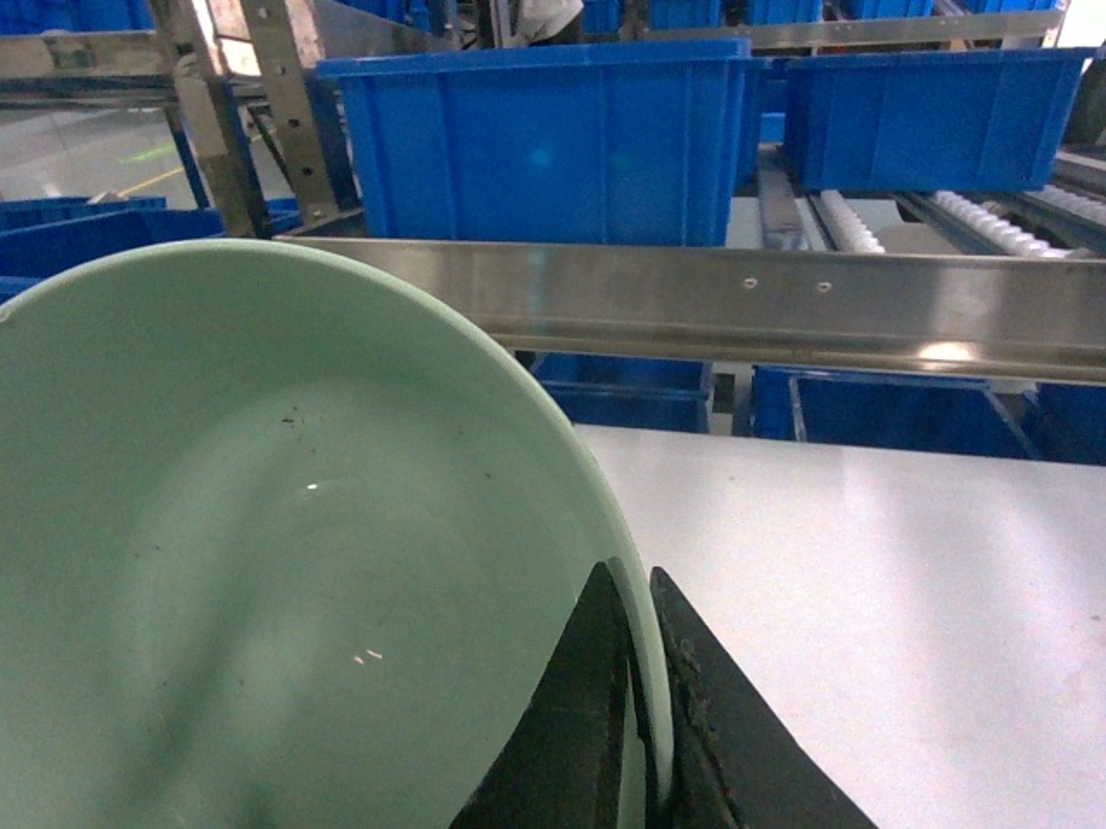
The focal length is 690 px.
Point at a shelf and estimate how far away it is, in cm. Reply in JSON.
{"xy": [726, 303], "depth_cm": 58.6}
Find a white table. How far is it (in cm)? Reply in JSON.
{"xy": [899, 605], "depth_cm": 49.2}
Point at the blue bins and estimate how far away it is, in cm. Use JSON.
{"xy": [553, 147], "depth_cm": 57.2}
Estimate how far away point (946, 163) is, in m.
0.942
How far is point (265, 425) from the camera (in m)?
0.122
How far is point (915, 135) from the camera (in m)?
0.929
